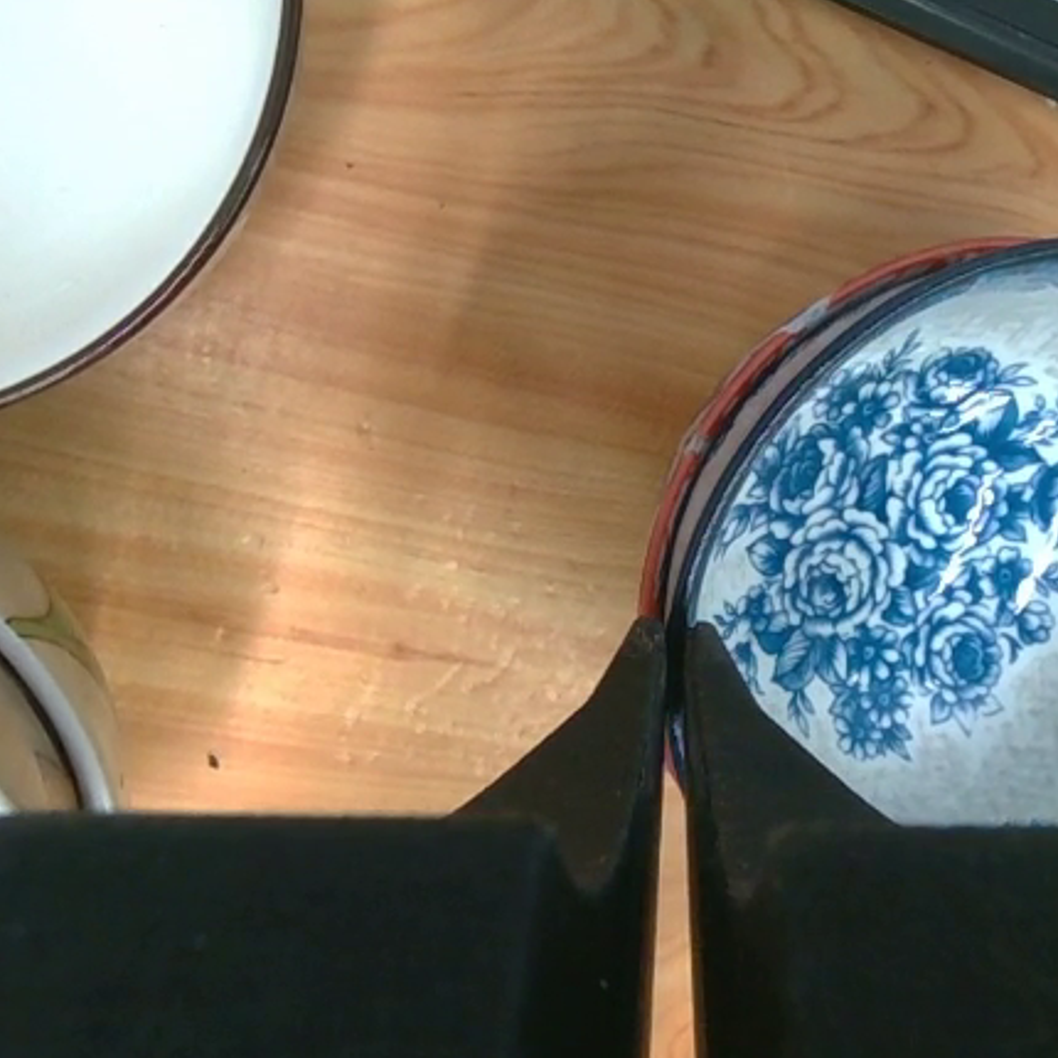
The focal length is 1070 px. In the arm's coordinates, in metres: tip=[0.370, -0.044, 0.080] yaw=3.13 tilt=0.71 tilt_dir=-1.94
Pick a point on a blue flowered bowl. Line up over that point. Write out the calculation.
Blue flowered bowl: pixel (1010, 544)
Going straight down, the gripper lands at: (576, 522)
Gap right in the picture ~ 0.071 m
Gap up in the picture ~ 0.003 m
Picture right, in the arm's axes = (cos(yaw), sin(yaw)) = (cos(3.13), sin(3.13)) = (-1.000, 0.012)
Picture up, in the arm's axes = (-sin(yaw), cos(yaw)) = (-0.012, -1.000)
Move = gap right * picture right + gap up * picture up = 0.071 * (-1.000, 0.012) + 0.003 * (-0.012, -1.000) = (-0.071, -0.002) m
New position = tip + move = (0.370, -0.044) + (-0.071, -0.002) = (0.299, -0.046) m
Distance to move = sqrt((-0.071)**2 + (-0.002)**2) = 0.071 m
Lined up before moving (within 0.02 m)? 0.071 >= 0.02, so no
